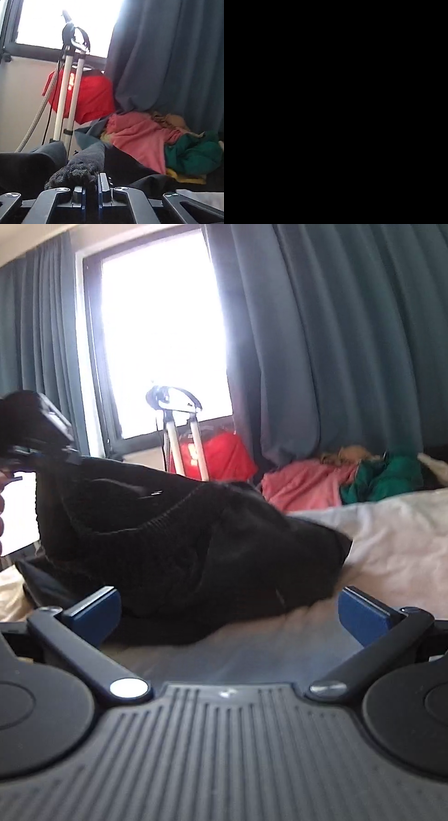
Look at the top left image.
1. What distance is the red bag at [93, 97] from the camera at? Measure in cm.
117.7 cm.
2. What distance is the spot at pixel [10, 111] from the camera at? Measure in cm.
149.5 cm.
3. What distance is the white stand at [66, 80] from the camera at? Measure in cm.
98.2 cm.
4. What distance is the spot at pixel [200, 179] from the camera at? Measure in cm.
111.0 cm.
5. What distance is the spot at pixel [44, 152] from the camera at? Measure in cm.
32.2 cm.
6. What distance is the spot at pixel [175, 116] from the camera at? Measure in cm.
149.2 cm.
